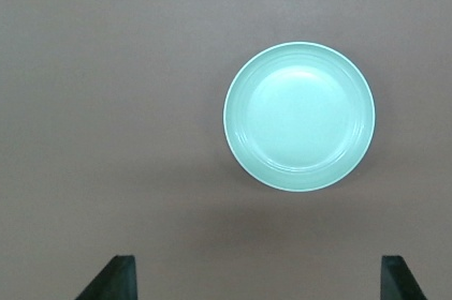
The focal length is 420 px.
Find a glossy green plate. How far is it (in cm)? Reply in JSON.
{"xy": [300, 110], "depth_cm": 56.2}
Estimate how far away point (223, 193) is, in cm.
57.2
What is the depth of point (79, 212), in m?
0.57
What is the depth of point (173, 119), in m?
0.56
